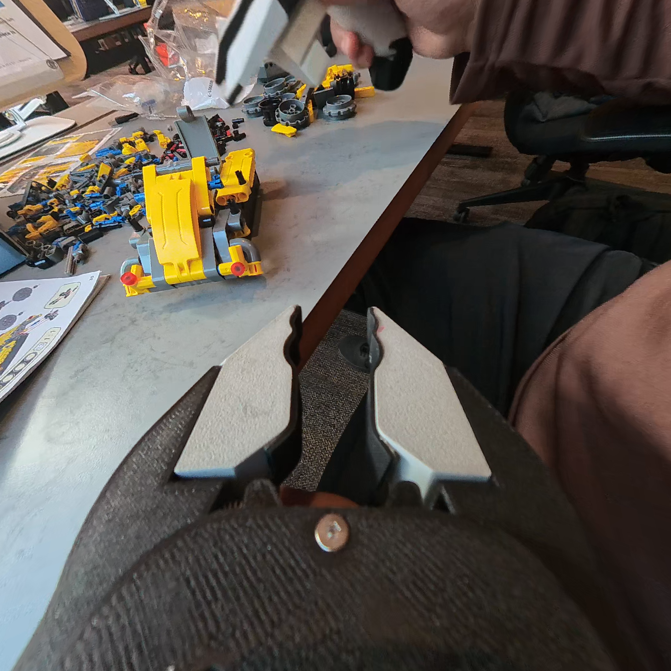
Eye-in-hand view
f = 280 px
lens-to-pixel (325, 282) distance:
180 millimetres.
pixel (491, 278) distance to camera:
279 millimetres.
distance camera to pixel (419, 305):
287 millimetres.
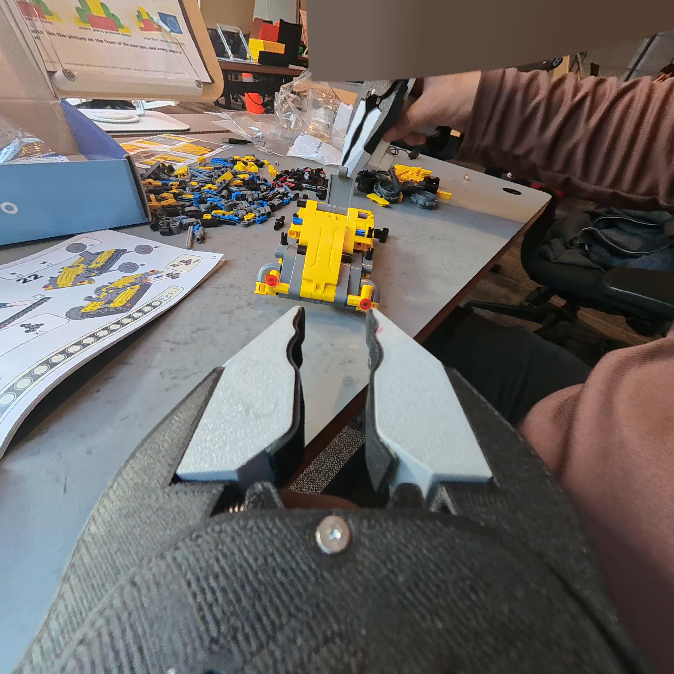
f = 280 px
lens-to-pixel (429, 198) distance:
398 millimetres.
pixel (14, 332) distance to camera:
151 millimetres.
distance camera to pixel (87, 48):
390 millimetres.
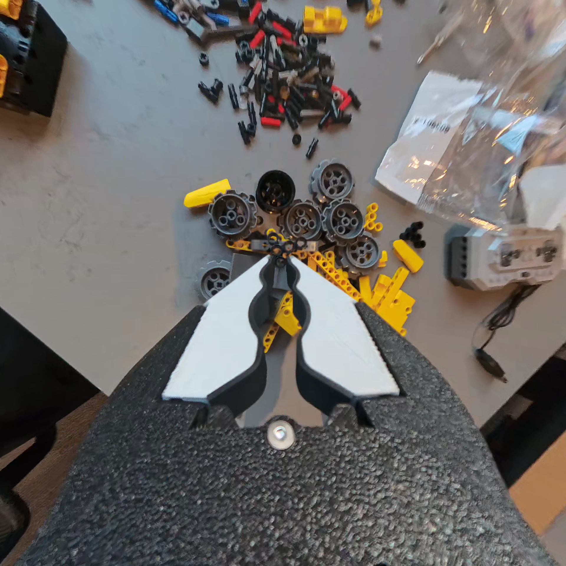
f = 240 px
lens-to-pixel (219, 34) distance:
184 millimetres.
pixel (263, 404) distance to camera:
225 millimetres.
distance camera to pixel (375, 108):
214 millimetres.
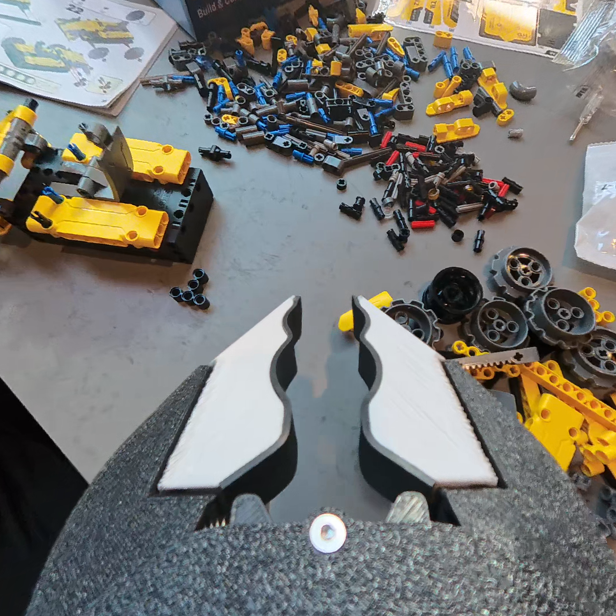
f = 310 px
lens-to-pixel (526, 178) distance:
234 millimetres.
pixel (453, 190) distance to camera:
225 millimetres.
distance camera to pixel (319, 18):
301 millimetres.
